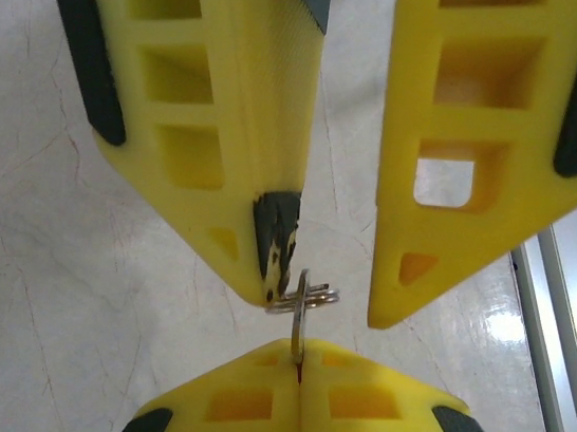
the key at pixel (298, 336) camera depth (centimeters): 8.1
the surface at (270, 408) depth (centimeters): 6.7
the surface at (88, 288) observed depth (centimeters): 22.3
depth diff the surface at (322, 38) - the surface at (187, 398) (centimeters): 3.2
range to the surface at (12, 279) (centimeters): 22.3
depth to the surface at (60, 263) (centimeters): 22.4
depth at the surface at (39, 169) (centimeters): 23.1
the key at pixel (298, 336) distance from the surface at (39, 169) (centimeters): 21.1
